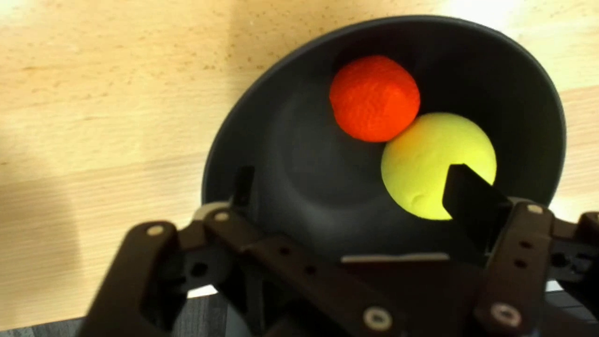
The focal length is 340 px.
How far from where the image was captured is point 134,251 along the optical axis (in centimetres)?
9.4

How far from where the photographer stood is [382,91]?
157mm

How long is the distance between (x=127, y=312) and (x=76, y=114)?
0.161 m

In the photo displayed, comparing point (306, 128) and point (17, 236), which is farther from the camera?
point (17, 236)

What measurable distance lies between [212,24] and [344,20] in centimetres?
6.9

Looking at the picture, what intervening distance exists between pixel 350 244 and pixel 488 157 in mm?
98

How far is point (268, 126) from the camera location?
0.192m

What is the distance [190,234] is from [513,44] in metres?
0.139

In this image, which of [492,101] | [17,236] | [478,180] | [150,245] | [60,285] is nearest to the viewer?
[150,245]

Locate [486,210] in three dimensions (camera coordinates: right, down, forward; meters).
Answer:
(0.069, 0.015, 0.127)

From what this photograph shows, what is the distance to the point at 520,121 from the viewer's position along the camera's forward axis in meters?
0.160

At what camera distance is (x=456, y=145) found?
0.174 metres

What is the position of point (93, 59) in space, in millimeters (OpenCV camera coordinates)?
(-108, -58, 180)

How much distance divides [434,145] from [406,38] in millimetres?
55

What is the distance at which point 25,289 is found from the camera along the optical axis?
0.827 ft

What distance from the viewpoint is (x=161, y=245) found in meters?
0.096

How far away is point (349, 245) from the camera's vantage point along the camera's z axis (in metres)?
0.226

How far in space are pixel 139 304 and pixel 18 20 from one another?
0.171 m

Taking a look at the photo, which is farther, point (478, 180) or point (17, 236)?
point (17, 236)

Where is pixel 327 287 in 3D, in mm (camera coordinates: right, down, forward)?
(6, 26, 76)

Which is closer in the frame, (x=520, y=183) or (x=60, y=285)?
(x=520, y=183)

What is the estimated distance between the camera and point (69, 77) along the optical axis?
183mm

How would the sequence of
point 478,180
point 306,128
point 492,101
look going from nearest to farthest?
point 478,180 → point 492,101 → point 306,128
